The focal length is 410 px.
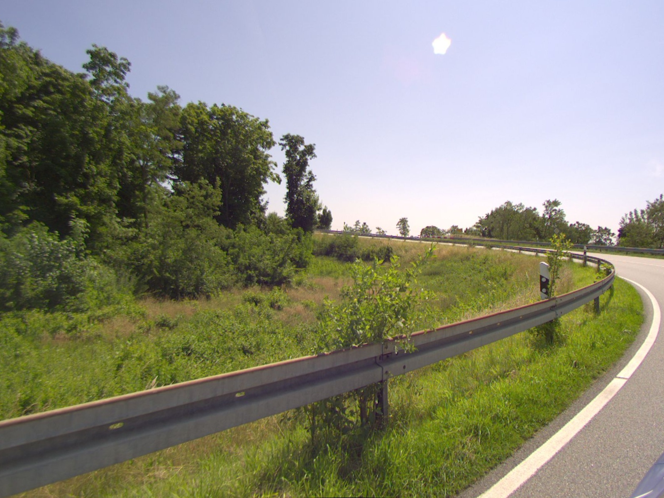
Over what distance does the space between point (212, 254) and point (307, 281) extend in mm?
8306

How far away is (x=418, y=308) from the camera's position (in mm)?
23909

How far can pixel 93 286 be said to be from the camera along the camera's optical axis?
2126 cm

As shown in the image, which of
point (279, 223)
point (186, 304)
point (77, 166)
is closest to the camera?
point (186, 304)

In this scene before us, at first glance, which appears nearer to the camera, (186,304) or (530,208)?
(186,304)

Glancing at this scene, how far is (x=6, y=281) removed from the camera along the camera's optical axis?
1793cm

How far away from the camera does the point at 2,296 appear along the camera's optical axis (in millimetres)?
17672

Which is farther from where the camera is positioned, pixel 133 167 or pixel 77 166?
pixel 133 167

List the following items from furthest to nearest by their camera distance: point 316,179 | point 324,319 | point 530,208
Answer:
point 530,208
point 316,179
point 324,319

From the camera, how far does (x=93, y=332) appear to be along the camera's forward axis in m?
15.0

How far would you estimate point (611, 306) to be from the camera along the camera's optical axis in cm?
901

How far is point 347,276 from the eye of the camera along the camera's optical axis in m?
46.1

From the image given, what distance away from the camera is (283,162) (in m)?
55.4

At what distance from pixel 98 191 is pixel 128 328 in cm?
1372

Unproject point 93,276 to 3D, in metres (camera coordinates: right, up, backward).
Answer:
(-11.58, -1.27, -20.63)

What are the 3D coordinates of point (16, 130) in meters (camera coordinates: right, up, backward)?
(-20.61, 7.46, -27.83)

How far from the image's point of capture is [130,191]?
123ft

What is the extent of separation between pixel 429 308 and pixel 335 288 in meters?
12.0

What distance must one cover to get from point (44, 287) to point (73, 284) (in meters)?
1.36

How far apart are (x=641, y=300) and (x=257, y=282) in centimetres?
2558

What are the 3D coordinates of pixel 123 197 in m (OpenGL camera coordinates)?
(-18.55, 4.41, -37.57)

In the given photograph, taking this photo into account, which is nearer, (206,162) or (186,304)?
(186,304)

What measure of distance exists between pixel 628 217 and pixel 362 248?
1383 inches
